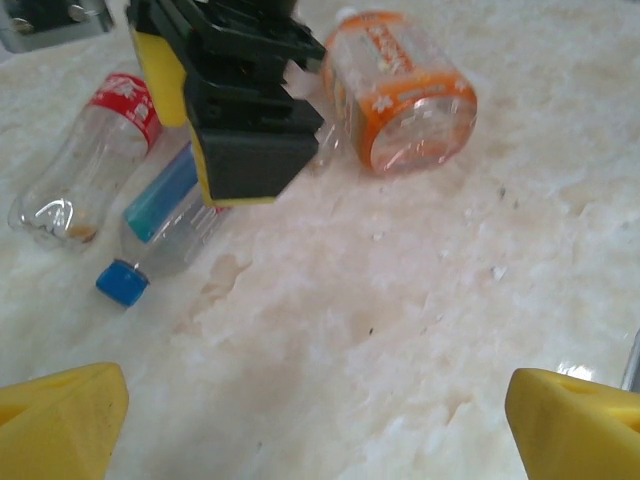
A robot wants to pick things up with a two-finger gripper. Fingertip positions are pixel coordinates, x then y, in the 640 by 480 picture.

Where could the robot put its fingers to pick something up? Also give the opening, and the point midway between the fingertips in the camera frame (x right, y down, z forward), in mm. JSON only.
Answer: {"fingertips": [[98, 333], [164, 257]], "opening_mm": 72, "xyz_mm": [-137, 38, 298]}

